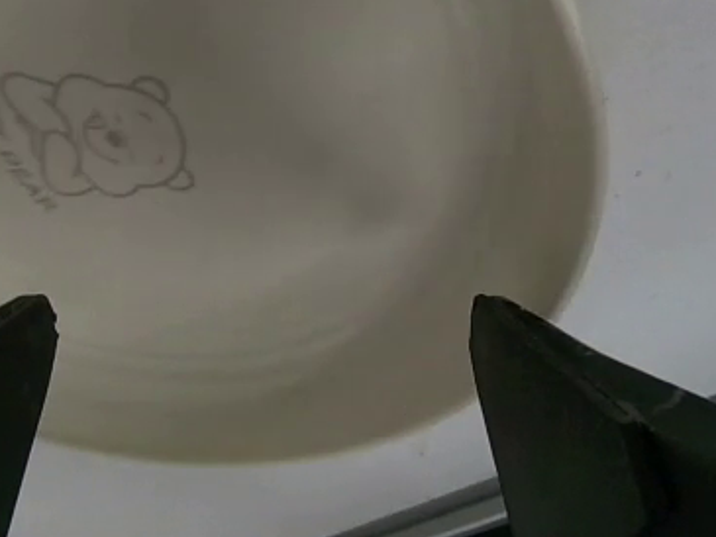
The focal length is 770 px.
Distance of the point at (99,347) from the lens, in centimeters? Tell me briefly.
Roughly 21.6 cm from the viewpoint.

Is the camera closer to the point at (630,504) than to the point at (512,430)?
Yes

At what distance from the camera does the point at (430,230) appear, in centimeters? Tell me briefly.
18.6 cm from the camera.

